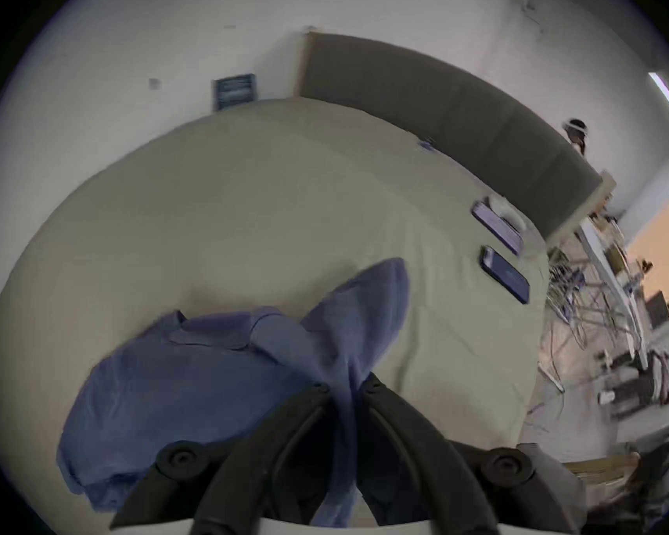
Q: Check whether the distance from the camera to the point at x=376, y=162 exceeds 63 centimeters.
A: no
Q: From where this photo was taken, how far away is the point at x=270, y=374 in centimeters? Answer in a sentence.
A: The point at x=270, y=374 lies at roughly 16.8 centimeters from the camera.
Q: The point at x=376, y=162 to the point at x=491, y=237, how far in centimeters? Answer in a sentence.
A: In the real scene, the point at x=376, y=162 and the point at x=491, y=237 are separated by 31.6 centimeters, point to point.
